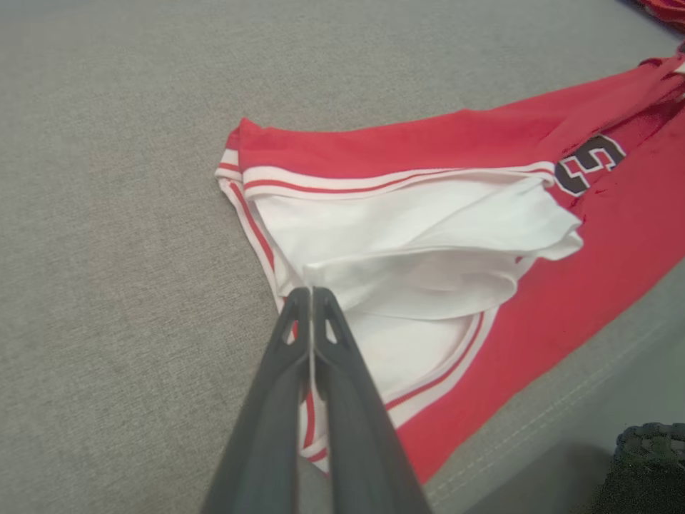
What's the depth to the point at (x=126, y=387)? In millimeters, please.
=> 145
How far is the white panel at (x=432, y=236) from where the picture was taken? In millimeters, please.
=> 160
Would the point at (x=501, y=88) be farther from the viewpoint than the point at (x=429, y=181)?
=> yes
Can you tell how much farther the camera is from the point at (x=3, y=23) than from the point at (x=77, y=332)? In millimeters, please.
=> 115
What's the range from the camera to the point at (x=165, y=140)? In millimeters, please.
=> 209
what depth is the point at (x=319, y=57) at
In millimeters, please.
=> 273
